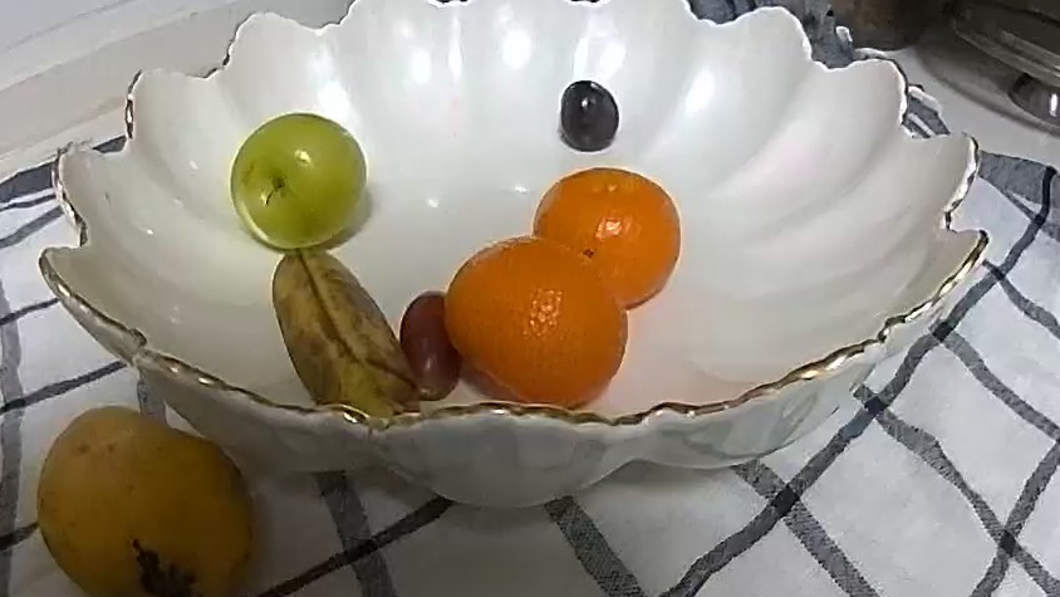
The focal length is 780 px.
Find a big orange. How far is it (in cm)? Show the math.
Position in the image: (529, 316)
Edge pixels: (456, 273), (617, 370)
Size in the image = sqrt((617 - 456)^2 + (370 - 273)^2) = 188 px
Real size: about 4.8 cm
Distance = focal length * real size / size in the image = 780 * 4.8 / 188 = 19.9 cm
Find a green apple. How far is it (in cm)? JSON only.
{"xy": [299, 169], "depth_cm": 24.2}
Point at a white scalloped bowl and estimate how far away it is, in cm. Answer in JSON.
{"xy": [815, 214], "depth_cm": 26.0}
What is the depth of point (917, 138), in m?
0.227
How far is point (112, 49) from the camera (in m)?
0.387
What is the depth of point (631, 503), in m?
0.200
